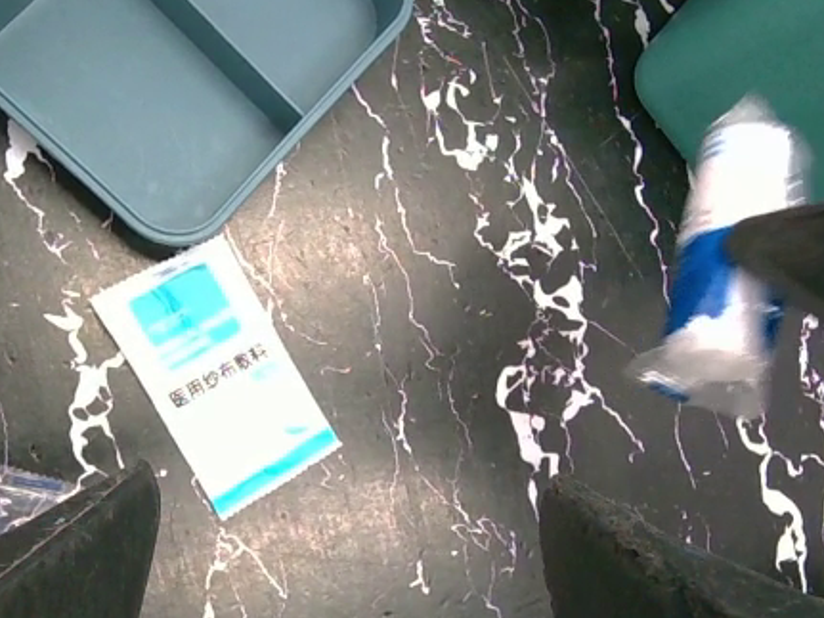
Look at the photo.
The span of the white-and-teal packet from edge to edge is 0.059 metres.
The depth of the white-and-teal packet is 0.304 metres.
The real-world length of the white-and-teal packet comes to approximately 0.103 metres.
